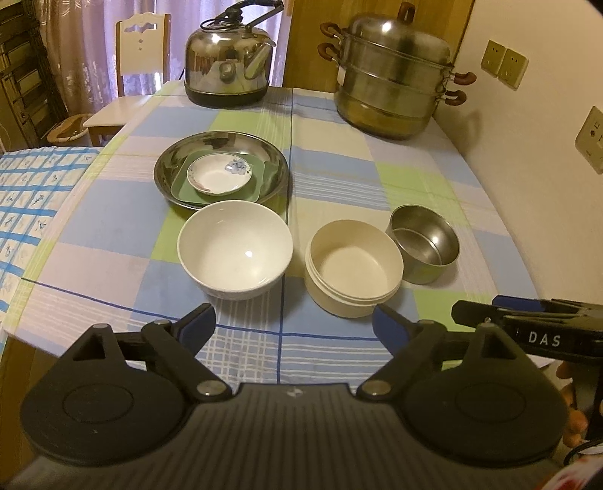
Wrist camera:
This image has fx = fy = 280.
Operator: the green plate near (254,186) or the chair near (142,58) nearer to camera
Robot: green plate
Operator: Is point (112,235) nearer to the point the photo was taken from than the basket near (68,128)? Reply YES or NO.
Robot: YES
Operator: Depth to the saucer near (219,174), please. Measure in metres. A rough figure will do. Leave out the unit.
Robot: 0.45
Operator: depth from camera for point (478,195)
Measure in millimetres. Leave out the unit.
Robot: 534
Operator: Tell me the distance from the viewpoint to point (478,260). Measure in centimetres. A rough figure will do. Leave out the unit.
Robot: 41
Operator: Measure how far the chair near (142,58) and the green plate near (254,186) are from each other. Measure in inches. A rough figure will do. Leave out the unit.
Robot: 60
